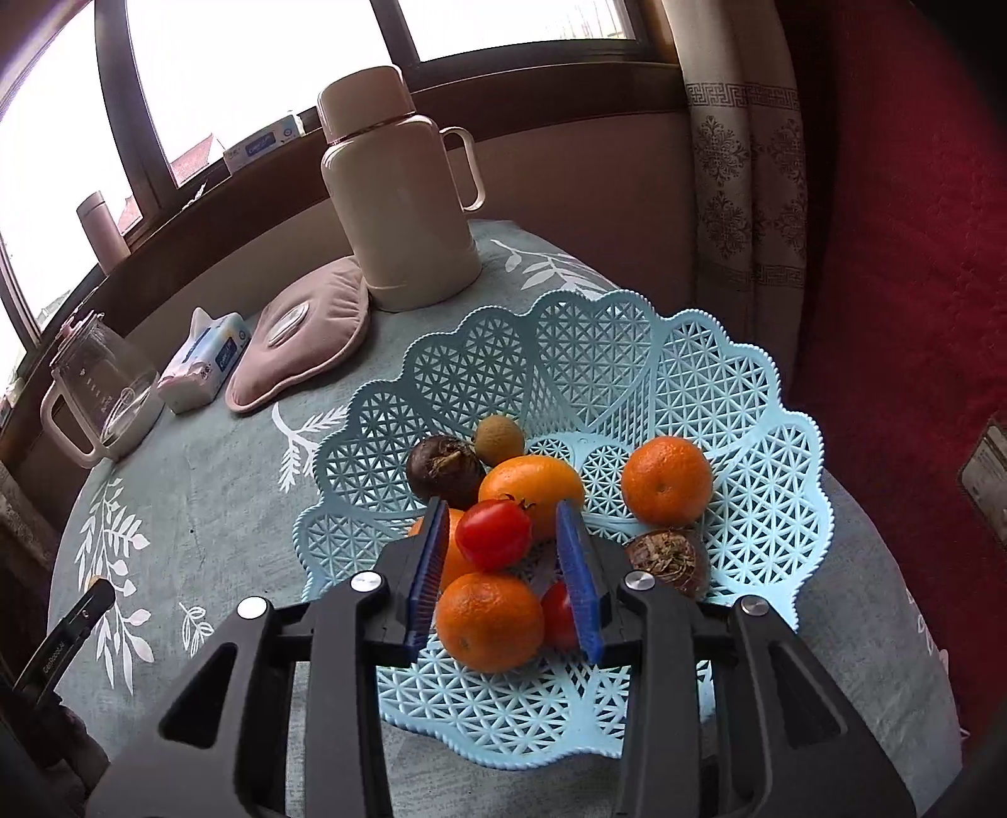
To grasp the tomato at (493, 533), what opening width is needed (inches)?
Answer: The span of the tomato at (493, 533) from edge to edge is 1.1 in.
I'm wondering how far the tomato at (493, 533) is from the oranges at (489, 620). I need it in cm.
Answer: Going straight from the oranges at (489, 620) to the tomato at (493, 533) covers 3.1 cm.
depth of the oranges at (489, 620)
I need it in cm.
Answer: The depth of the oranges at (489, 620) is 11.2 cm.
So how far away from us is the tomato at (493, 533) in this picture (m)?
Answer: The estimated depth of the tomato at (493, 533) from the camera is 0.130 m.
